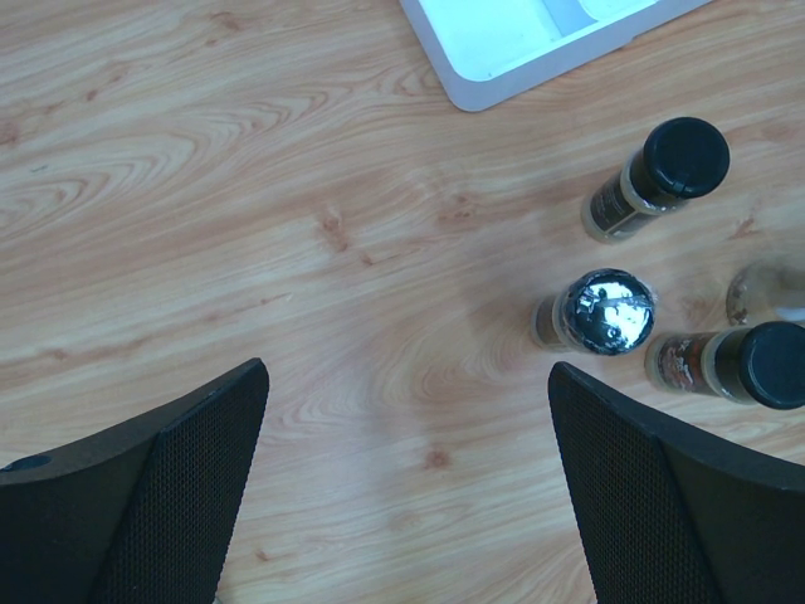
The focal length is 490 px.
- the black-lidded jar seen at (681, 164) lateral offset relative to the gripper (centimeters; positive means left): -13.0
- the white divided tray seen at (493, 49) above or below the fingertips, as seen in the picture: above
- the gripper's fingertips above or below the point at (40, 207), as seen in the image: below
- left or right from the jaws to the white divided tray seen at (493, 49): right
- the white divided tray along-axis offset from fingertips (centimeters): 28.6
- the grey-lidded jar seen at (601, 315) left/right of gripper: right
